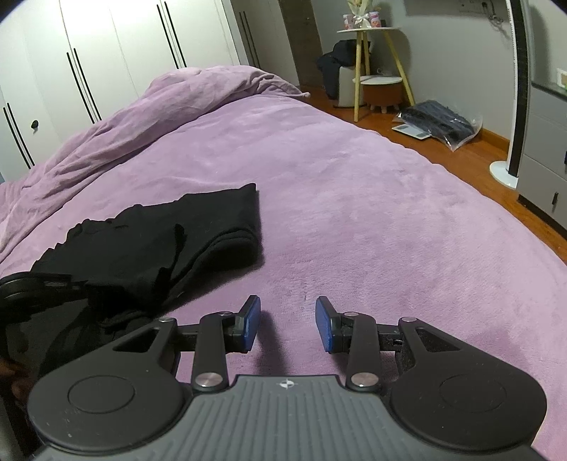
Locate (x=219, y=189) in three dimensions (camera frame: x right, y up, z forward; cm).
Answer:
(-8.8, 6.3, 33.1)

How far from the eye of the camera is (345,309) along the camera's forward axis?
0.161 metres

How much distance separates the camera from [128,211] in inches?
13.87

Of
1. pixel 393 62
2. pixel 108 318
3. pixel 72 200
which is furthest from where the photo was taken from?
pixel 393 62

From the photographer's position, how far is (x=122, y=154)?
0.709 meters

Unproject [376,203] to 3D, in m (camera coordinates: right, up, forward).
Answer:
(0.083, 0.033, 0.235)

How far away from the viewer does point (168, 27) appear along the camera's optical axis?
4.612ft

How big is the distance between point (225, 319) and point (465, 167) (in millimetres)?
1461

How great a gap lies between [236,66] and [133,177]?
0.660 metres

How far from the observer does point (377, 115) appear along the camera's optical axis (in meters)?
1.841

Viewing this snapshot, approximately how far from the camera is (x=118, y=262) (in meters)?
0.265

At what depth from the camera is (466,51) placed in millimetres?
1036

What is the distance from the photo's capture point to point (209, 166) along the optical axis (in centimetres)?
40.4

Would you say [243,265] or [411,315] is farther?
[243,265]

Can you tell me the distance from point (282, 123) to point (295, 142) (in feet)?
0.391

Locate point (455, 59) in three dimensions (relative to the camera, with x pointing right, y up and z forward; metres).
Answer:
(1.098, 1.171, 1.149)

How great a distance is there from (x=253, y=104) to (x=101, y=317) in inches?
27.84

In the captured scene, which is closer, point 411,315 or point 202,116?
point 411,315

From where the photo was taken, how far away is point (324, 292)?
0.574 ft

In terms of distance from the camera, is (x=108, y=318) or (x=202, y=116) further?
(x=202, y=116)

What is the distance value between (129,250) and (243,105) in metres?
0.636

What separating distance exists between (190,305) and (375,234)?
159 mm

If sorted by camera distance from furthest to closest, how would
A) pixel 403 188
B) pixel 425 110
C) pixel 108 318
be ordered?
1. pixel 425 110
2. pixel 403 188
3. pixel 108 318
